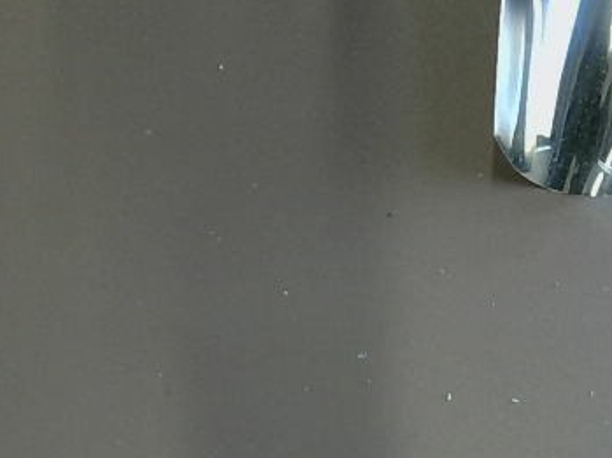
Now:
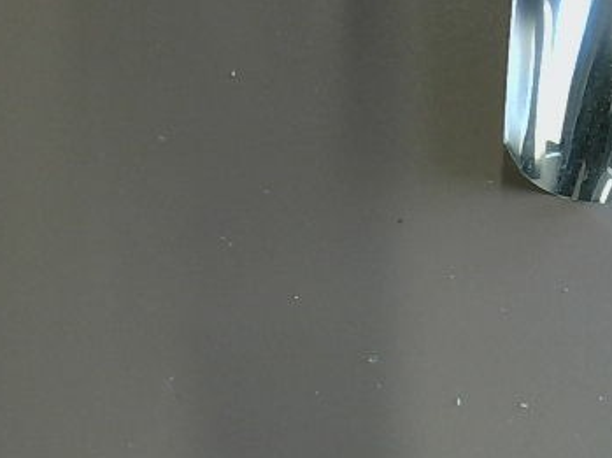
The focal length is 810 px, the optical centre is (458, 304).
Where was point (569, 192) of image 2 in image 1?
[559, 185]
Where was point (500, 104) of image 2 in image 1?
[490, 97]
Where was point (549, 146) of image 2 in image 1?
[540, 139]
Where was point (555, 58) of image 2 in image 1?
[544, 51]
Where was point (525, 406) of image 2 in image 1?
[516, 401]
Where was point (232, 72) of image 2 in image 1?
[219, 66]
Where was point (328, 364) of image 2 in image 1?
[318, 359]
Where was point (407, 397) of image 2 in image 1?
[398, 393]
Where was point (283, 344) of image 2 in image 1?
[272, 340]
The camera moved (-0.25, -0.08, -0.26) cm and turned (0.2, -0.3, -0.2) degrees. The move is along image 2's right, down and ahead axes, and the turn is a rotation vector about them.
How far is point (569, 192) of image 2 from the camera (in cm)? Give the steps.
Same point in image 1: (559, 185)
Lens distortion: small
Corrected for the turn = (559, 185) rotated by (-0.2, 0.3, 0.2) degrees = (564, 188)
Disparity in x = 564 - 569 = -5 px, too small to triangulate
Depth by eye ≈ 34.4 cm
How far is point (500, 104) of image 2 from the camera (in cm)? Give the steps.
Same point in image 1: (490, 97)
Lens distortion: small
Corrected for the turn = (490, 97) rotated by (-0.2, 0.3, 0.2) degrees = (495, 100)
Disparity in x = 495 - 500 = -5 px, too small to triangulate
Depth by eye ≈ 35.3 cm
